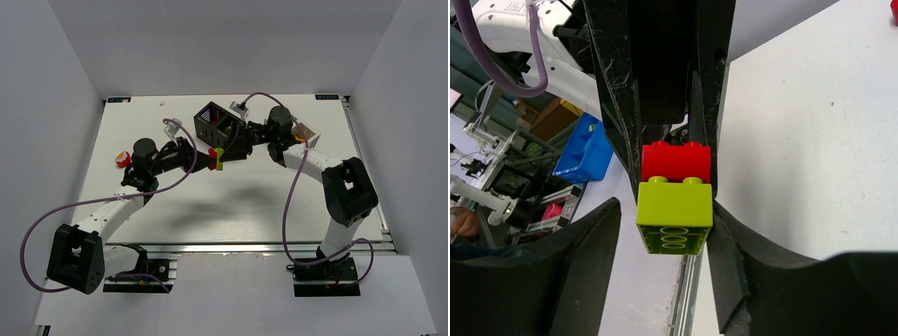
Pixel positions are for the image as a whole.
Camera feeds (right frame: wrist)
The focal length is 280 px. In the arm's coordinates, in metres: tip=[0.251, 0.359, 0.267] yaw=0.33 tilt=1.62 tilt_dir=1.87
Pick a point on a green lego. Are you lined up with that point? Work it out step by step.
Green lego: at (674, 211)
Going straight down, the gripper lands at: (818, 309)
Offset right in the image ~ 0.023 m (measured in the arm's xy plane; from this camera angle, the point appears left of the landing spot)
Offset up in the image ~ -0.024 m (measured in the arm's xy plane; from this camera angle, the point appears above the landing spot)
Image right, in the arm's axes = (cos(yaw), sin(yaw)) = (cos(0.33), sin(0.33)) = (0.946, 0.324)
Image up, in the arm's axes = (-sin(yaw), cos(yaw)) = (-0.324, 0.946)
Move = offset right * image right + offset up * image up = 0.023 * (0.946, 0.324) + (-0.024) * (-0.324, 0.946) = (0.030, -0.015) m
New position = tip + move = (0.251, 0.359) + (0.030, -0.015) = (0.281, 0.344) m
Length of the move = sqrt(0.030**2 + (-0.015)**2) = 0.034 m
Lined up (within 0.02 m)? 0.034 >= 0.02, so no
